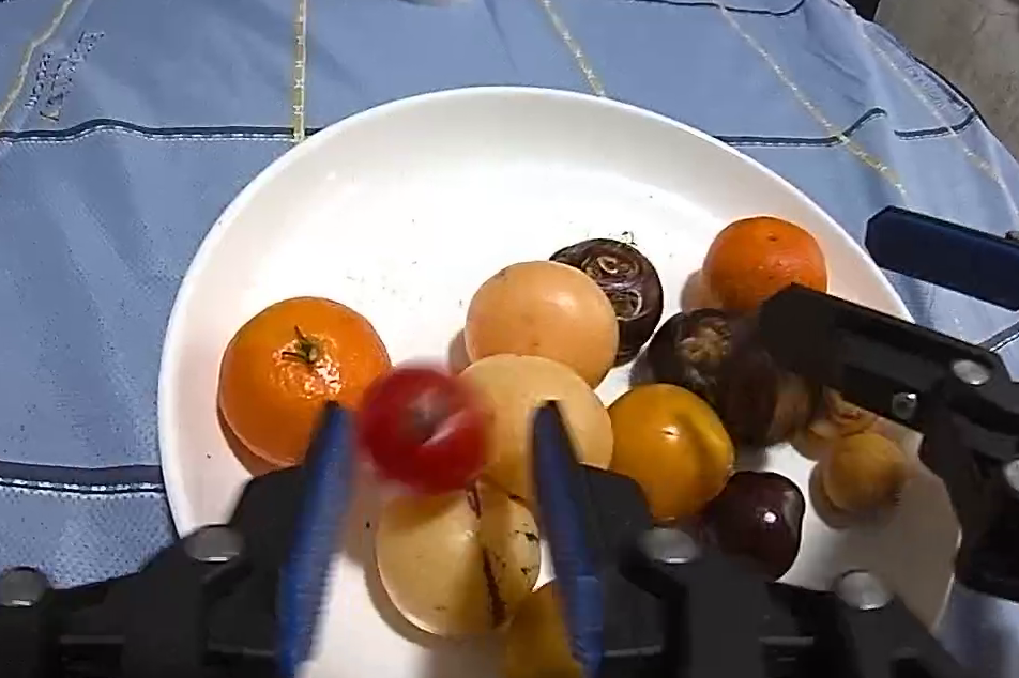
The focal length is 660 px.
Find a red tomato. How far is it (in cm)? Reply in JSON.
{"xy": [422, 416], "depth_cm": 12.1}
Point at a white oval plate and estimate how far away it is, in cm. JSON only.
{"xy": [397, 209], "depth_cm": 23.5}
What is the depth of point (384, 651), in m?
0.140
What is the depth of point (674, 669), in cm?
5.8
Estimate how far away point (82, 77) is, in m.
0.298
